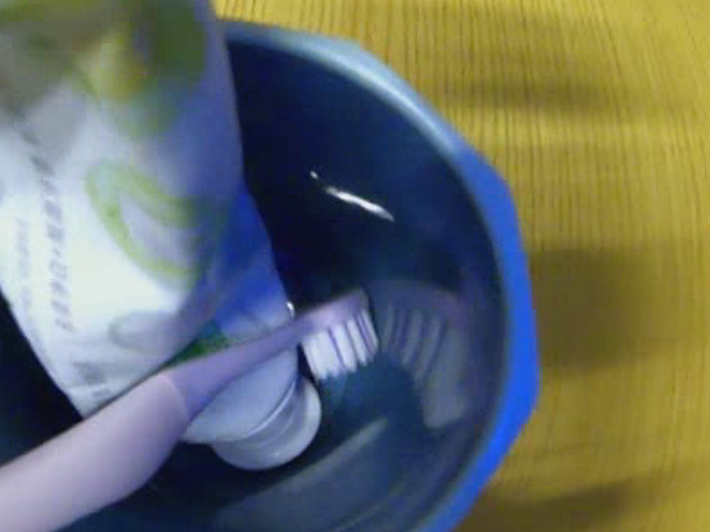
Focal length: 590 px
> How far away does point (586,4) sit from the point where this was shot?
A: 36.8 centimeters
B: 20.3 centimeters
B
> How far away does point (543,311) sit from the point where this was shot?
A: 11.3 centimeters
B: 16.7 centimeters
B
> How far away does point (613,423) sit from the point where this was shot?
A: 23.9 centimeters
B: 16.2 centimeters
B
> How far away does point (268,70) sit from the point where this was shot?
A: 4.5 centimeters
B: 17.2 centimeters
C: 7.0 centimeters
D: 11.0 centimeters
C
